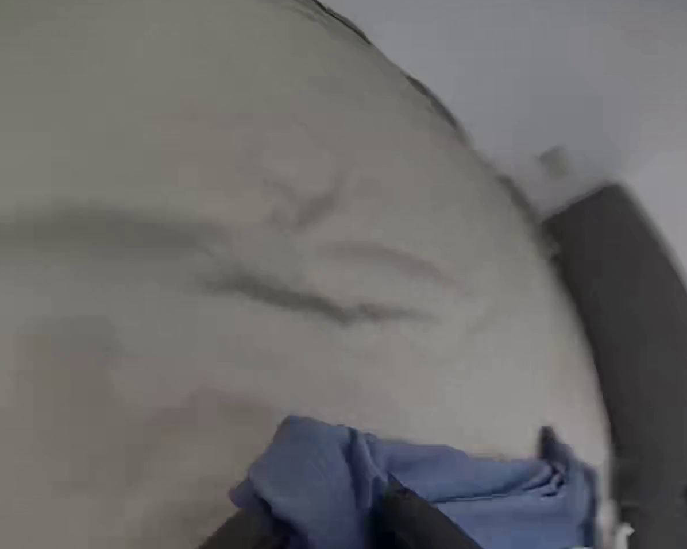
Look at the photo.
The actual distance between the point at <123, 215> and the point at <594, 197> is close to 1718 millimetres.
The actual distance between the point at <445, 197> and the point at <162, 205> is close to 434 millimetres.
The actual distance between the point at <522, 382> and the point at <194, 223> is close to 392 millimetres.
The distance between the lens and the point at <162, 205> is 193 millimetres.
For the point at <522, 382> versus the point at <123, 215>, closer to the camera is the point at <123, 215>.
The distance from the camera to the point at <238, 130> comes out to 285 millimetres.
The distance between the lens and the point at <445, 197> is 513 millimetres.
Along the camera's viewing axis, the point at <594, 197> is 1232 millimetres out.
